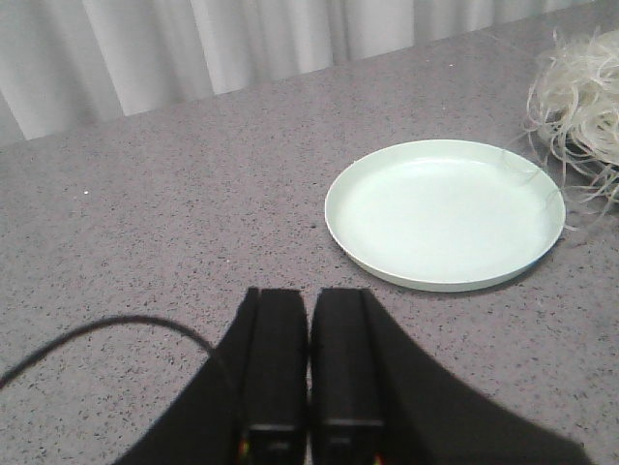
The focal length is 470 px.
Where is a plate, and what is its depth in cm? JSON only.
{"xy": [435, 215], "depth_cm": 40.2}
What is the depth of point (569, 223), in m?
0.374
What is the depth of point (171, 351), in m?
0.333
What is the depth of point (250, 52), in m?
0.681
